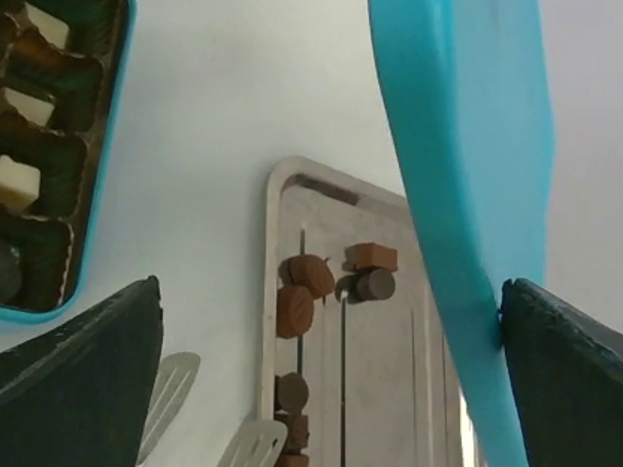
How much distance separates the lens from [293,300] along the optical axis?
0.43 metres

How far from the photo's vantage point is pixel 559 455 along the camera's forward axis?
10.9cm

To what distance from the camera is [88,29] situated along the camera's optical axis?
339 mm

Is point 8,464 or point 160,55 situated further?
point 160,55

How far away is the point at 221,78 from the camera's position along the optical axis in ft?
1.45

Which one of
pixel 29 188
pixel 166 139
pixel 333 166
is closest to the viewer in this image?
pixel 29 188

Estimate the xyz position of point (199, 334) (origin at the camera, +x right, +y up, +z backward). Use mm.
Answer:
(-67, -61, -392)

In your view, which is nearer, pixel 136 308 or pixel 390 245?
pixel 136 308

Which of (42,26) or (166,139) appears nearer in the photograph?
(42,26)

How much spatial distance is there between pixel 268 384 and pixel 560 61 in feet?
1.32

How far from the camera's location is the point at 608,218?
0.58 meters

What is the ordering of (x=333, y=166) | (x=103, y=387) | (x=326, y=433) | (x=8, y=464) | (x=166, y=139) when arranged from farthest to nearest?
(x=333, y=166), (x=326, y=433), (x=166, y=139), (x=103, y=387), (x=8, y=464)

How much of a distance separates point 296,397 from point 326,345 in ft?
0.19

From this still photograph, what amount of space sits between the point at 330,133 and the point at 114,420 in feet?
1.36

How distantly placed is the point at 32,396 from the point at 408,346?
1.531ft

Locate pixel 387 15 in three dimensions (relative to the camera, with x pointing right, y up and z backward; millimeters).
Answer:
(12, 34, -99)

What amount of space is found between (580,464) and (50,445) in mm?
80

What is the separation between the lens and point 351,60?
1.812ft

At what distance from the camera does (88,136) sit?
0.31m

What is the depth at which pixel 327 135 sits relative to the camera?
20.14 inches

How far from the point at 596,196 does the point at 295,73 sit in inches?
11.96

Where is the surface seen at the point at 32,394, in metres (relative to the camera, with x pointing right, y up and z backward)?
(-0.037, -0.021, -0.087)

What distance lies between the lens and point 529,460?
0.13 m
